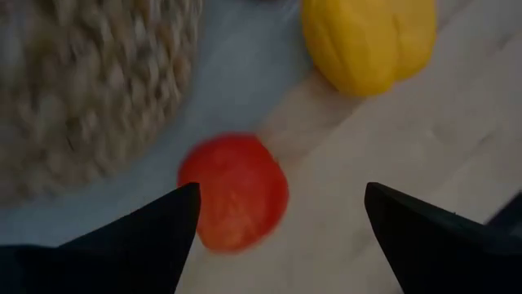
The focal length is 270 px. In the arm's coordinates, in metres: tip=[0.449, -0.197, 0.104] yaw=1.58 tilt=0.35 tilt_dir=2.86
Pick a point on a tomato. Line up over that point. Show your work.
Tomato: at (234, 192)
Spot straight below the gripper: (271, 180)
Error right in the image ~ -0.022 m
Error up in the image ~ -0.006 m
Image right, in the arm's axes = (cos(yaw), sin(yaw)) = (cos(1.58), sin(1.58)) = (-0.009, 1.000)
Image up, in the arm's axes = (-sin(yaw), cos(yaw)) = (-1.000, -0.009)
Move = error right * image right + error up * image up = -0.022 * (-0.009, 1.000) + (-0.006) * (-1.000, -0.009) = (0.006, -0.022) m
Goal = tip + move = (0.449, -0.197) + (0.006, -0.022) = (0.455, -0.219) m
Distance to move = sqrt(0.006**2 + (-0.022)**2) = 0.023 m
Lined up to begin with (within 0.02 m)? 0.023 >= 0.02, so no
